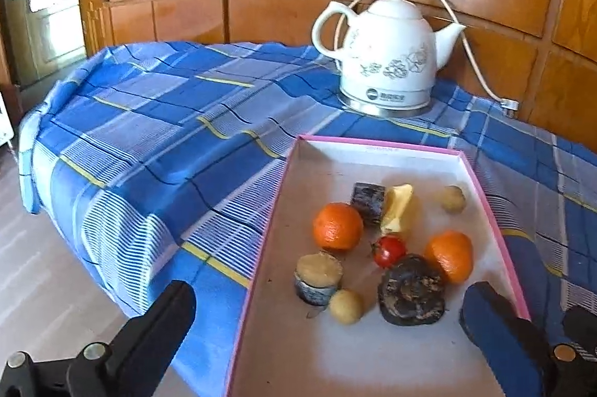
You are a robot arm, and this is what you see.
<question>Is the small red fruit @ (390, 247) farther from the camera than the small tan round fruit @ (347, 303), or is it the other way around?</question>
<answer>the small red fruit</answer>
<question>Is the tray farther from the camera than the white flowered kettle, or is it the other way around?</question>
<answer>the white flowered kettle</answer>
<question>Is the small tan round fruit @ (347, 303)'s width bigger than 1 centimetre? Answer yes or no.</question>
<answer>yes</answer>
<question>how far the small red fruit @ (390, 247) from the tray @ (320, 393)
Measure in centimetres. Roughly is fine.</question>
<answer>12 centimetres</answer>
<question>What's the distance between the small tan round fruit @ (347, 303) and the white flowered kettle @ (390, 56)? Measure in centimetres. Roughly is fine.</question>
<answer>34 centimetres</answer>
